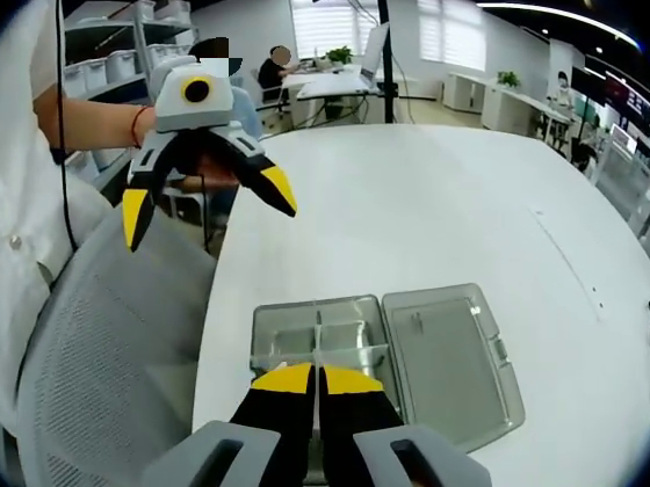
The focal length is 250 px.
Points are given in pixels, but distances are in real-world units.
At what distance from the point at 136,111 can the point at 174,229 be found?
0.563 ft

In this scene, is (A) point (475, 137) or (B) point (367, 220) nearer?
(B) point (367, 220)

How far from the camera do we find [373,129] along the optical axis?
25.92 inches

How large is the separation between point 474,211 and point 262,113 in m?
4.240

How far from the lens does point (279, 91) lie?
2.758 m

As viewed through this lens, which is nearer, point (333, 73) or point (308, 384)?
point (308, 384)

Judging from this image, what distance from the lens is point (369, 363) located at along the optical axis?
0.674 ft

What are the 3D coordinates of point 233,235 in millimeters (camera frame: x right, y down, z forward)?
(-142, -13, 366)

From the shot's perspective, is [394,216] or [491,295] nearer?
[491,295]

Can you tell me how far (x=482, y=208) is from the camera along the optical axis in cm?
36.9

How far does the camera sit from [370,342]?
22.5 centimetres

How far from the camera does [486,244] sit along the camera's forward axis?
1.014 ft

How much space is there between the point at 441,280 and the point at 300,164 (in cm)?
38.2

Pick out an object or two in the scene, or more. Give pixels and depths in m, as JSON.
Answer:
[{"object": "box", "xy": [445, 355], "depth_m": 0.187}]

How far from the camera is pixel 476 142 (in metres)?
0.598

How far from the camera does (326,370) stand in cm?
10.1

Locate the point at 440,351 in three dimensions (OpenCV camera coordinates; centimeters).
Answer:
(10.6, 9.7, 18.9)

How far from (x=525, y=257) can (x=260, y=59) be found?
4401 mm
